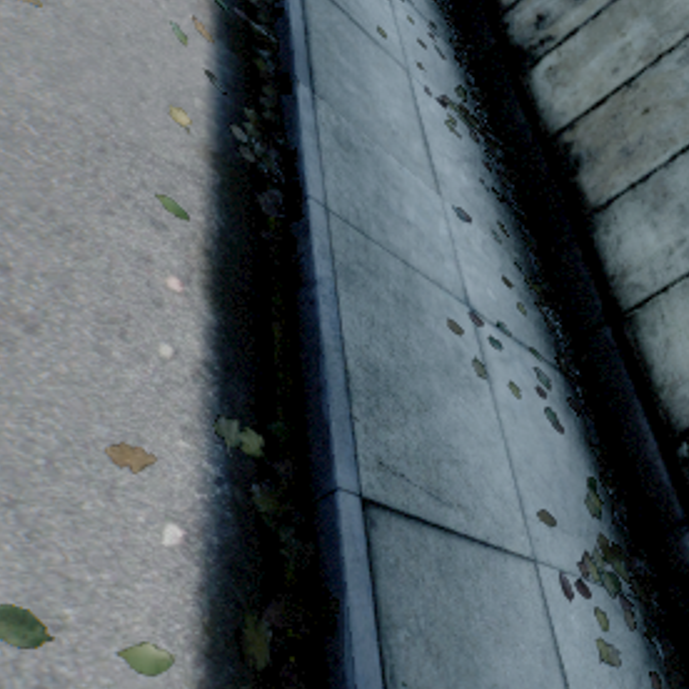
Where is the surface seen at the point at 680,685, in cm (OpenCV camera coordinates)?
(207, 209, 467)

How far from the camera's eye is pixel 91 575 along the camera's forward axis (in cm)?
269

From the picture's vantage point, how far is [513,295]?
6232 millimetres

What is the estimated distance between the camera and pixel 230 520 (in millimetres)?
3201

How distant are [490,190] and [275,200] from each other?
3202 millimetres

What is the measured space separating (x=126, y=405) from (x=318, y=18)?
4188mm

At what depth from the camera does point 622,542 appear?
526 centimetres

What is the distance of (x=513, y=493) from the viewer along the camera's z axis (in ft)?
14.7

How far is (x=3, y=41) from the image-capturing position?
148 inches

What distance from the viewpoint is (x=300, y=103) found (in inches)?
204

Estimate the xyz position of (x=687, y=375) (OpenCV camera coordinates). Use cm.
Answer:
(259, 23, 564)

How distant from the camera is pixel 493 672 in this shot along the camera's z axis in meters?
3.49

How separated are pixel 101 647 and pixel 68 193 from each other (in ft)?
6.00

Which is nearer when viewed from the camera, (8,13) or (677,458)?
(8,13)

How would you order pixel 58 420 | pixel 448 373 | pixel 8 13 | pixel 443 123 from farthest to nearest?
pixel 443 123 > pixel 448 373 > pixel 8 13 > pixel 58 420

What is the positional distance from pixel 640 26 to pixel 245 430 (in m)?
6.32

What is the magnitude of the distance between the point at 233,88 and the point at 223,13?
2.64ft

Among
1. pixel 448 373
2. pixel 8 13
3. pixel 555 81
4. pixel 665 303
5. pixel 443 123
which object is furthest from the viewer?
pixel 555 81

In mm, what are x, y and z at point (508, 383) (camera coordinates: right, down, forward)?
(1116, 253, 5256)

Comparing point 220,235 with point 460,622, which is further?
point 220,235

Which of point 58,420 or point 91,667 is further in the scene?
point 58,420

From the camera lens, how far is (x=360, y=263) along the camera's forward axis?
15.2ft

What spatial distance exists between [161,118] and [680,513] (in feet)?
13.4
